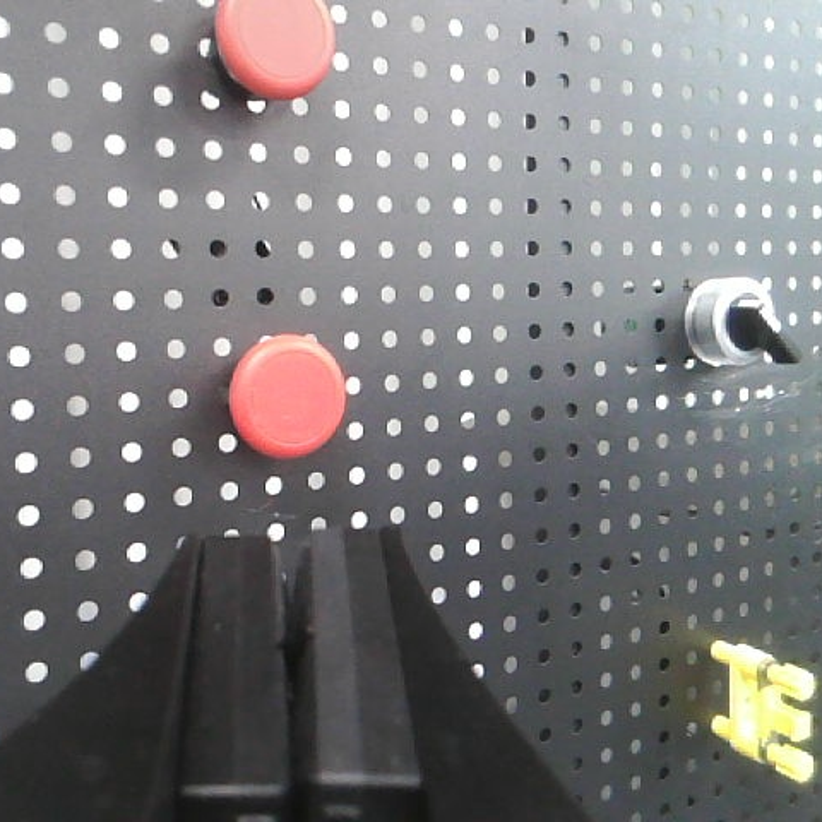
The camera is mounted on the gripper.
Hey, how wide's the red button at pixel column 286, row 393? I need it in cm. 4 cm
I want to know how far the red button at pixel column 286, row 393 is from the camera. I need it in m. 0.26 m
